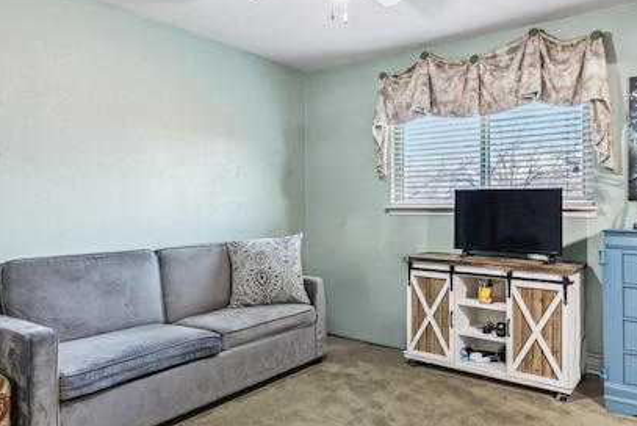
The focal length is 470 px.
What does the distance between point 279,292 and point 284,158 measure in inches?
57.0

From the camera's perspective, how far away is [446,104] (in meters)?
3.65

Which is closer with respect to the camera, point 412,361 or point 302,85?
point 412,361

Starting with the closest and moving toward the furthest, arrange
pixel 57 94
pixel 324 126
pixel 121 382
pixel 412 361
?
pixel 121 382, pixel 57 94, pixel 412 361, pixel 324 126

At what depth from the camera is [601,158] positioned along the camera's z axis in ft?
9.72

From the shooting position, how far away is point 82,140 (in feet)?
10.0

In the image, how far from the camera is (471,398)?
2.87m

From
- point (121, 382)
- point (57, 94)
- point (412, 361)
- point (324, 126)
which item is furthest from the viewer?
point (324, 126)

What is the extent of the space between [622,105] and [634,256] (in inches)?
40.3

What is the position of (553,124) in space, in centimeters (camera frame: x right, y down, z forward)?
(167, -63, 325)

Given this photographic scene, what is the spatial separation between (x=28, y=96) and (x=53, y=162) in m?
0.39

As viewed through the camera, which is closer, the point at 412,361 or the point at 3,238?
the point at 3,238

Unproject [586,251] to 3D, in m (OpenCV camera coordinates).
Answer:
(1.81, 0.26, 3.09)

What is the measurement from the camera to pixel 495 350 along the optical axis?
3375 mm

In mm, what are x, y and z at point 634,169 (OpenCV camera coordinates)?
(2013, -274, 2883)

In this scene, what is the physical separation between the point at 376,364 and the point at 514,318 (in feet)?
3.63

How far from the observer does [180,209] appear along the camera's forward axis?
3617 mm

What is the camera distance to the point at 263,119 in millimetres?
4241

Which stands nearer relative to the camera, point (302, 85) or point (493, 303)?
point (493, 303)

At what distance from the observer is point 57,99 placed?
9.66 feet

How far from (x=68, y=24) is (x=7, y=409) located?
2173mm

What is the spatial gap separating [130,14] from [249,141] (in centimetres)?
130

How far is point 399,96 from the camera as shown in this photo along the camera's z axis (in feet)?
12.8
